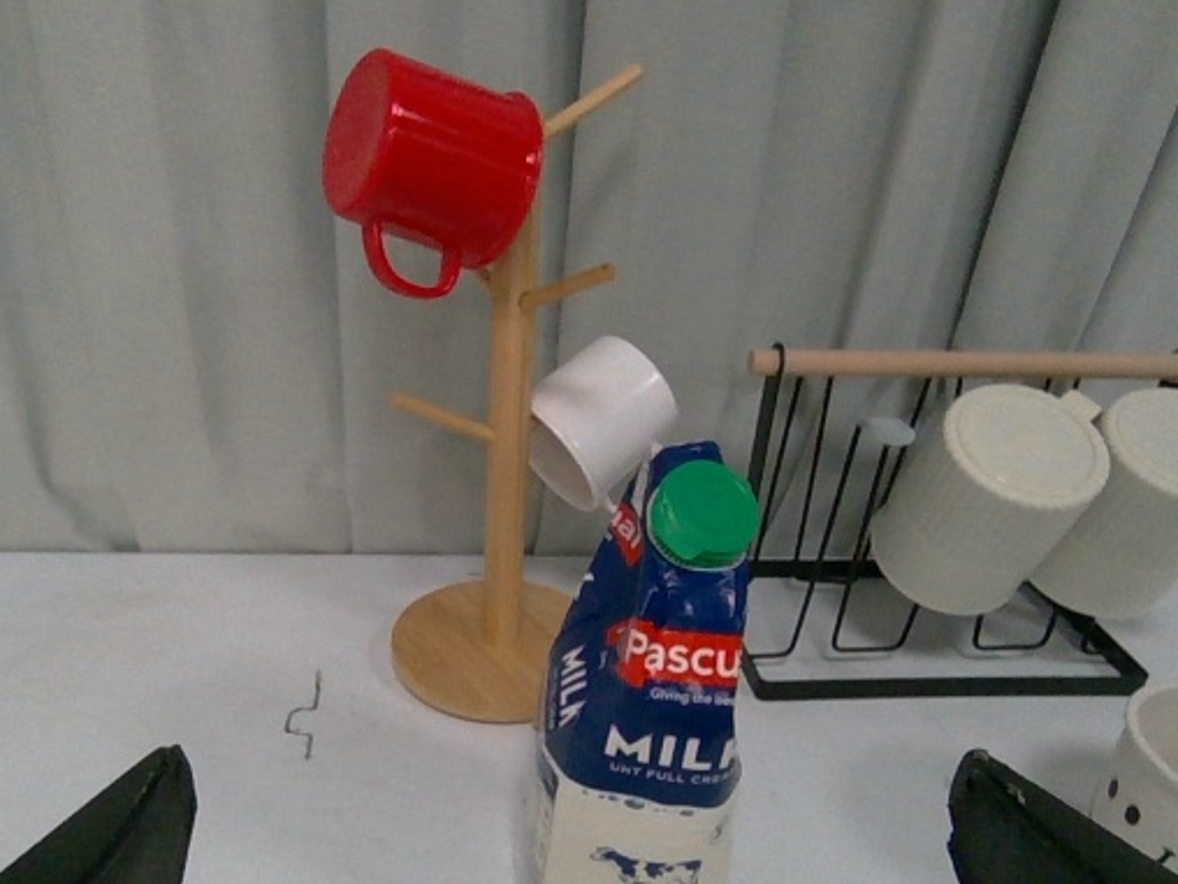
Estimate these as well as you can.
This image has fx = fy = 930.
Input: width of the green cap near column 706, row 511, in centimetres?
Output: 3.0 centimetres
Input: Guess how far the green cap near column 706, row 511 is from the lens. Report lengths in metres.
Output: 0.265 metres
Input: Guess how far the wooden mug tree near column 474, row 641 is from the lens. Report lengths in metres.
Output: 0.528 metres
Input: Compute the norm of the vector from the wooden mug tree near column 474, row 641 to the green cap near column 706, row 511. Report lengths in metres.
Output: 0.277 metres
